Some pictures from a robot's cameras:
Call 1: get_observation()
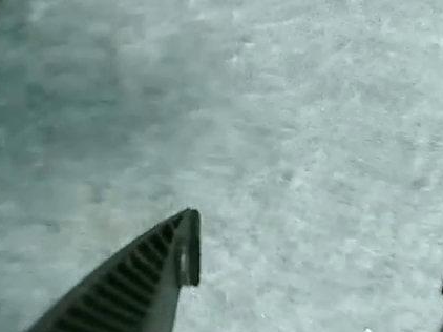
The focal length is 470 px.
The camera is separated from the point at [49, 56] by 20.1 centimeters.
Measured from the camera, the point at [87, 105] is 20.1 centimeters away.
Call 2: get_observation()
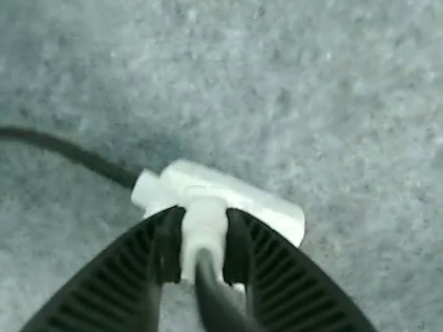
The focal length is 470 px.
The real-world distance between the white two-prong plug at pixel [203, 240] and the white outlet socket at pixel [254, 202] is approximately 3.7 centimeters.
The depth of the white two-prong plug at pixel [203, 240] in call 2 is 11.6 centimeters.
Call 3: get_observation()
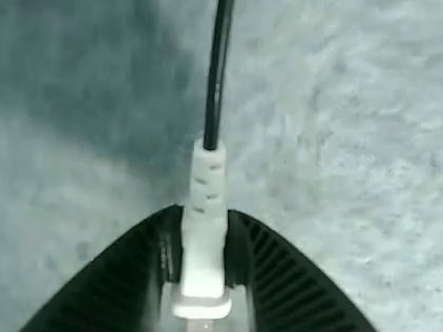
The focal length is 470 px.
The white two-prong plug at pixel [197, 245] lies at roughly 11.7 centimeters from the camera.
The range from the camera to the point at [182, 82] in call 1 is 20.9 centimeters.
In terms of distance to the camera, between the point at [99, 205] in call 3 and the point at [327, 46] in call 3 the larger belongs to the point at [99, 205] in call 3.
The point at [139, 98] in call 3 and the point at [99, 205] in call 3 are 3.7 centimeters apart.
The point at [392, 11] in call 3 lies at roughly 11.5 centimeters from the camera.
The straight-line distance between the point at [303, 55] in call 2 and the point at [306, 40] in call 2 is 0.4 centimeters.
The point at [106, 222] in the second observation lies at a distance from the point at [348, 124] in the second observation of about 9.7 centimeters.
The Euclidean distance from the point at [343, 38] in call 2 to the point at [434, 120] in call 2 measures 3.6 centimeters.
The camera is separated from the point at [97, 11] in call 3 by 11.8 centimeters.
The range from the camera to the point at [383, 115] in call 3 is 12.8 centimeters.
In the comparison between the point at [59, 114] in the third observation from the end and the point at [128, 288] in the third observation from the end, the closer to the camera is the point at [128, 288] in the third observation from the end.
